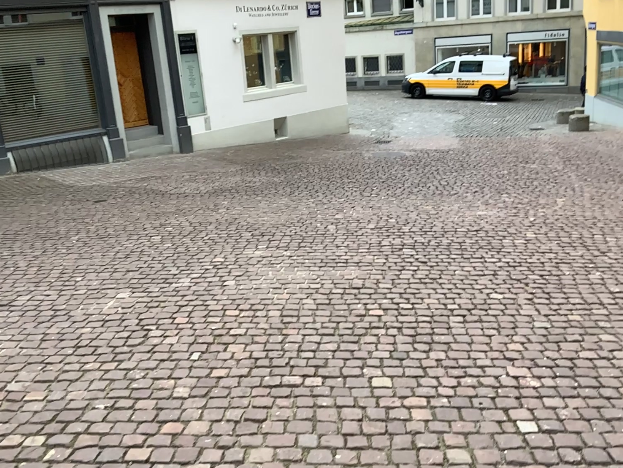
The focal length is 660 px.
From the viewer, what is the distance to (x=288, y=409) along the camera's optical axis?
3.03 m

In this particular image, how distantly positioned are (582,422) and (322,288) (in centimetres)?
232

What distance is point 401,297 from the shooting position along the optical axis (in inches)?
179

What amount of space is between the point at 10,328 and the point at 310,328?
74.7 inches

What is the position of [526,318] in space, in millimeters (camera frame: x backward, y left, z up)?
(-4057, -1322, -524)

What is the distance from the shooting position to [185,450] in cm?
272

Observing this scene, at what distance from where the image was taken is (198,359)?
362 cm

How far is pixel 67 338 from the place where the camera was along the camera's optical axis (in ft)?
13.2

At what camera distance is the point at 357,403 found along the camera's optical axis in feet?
10.1

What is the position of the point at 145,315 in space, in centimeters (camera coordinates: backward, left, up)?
(-436, 108, -53)

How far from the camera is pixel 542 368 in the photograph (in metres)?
3.37

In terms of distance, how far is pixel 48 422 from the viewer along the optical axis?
2993mm

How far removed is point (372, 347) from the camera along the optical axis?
3.71 meters

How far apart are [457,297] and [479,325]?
1.75 ft

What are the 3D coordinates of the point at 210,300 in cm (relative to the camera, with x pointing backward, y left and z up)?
(-465, 70, -46)
